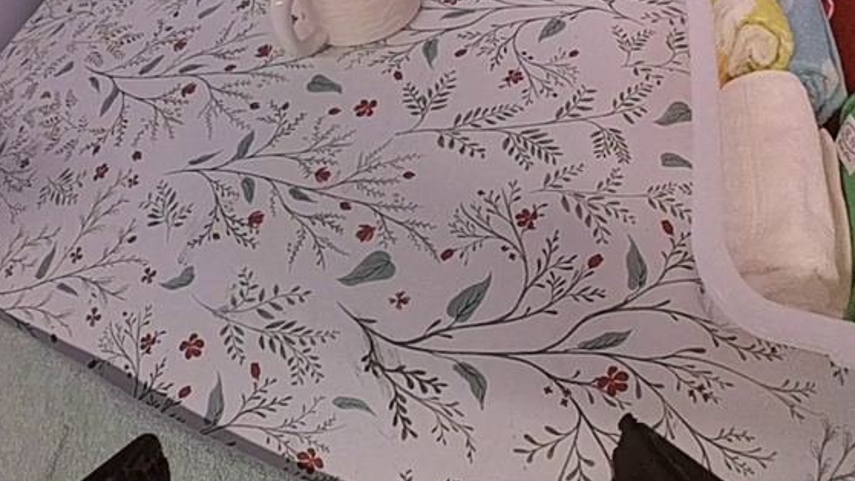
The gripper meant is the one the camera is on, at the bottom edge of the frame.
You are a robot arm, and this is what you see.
Q1. What left-right shift would put the TCP in line with the rolled cloths at pixel x=789, y=187, in centimeters?
A1. It comes to 19.6 cm to the right.

Q2. Approach-axis distance from fingertips to the rolled cloths at pixel x=789, y=187, please. (in centimeters)
A2. 12.2 cm from the fingertips.

